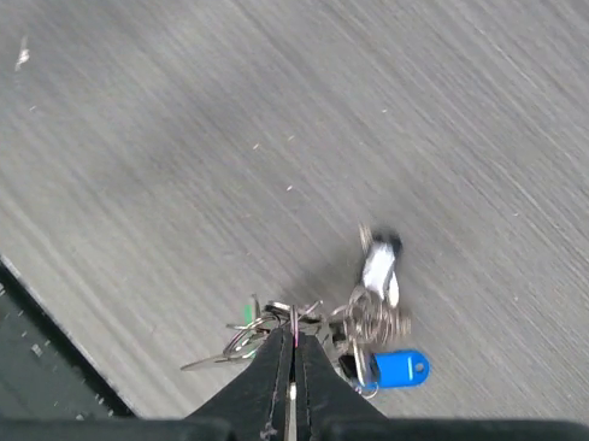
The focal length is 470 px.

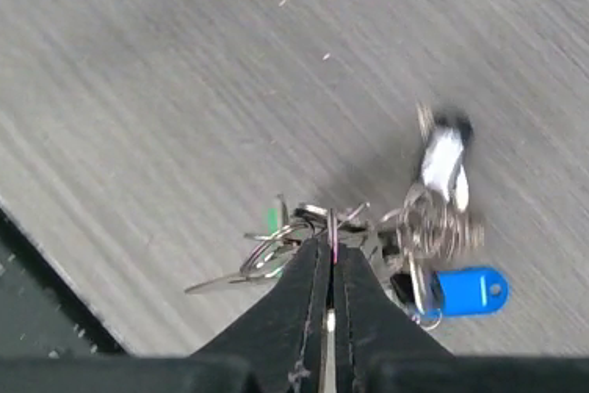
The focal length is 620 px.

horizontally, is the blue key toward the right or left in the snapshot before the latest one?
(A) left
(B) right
B
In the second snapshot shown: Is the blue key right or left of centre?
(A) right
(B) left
A
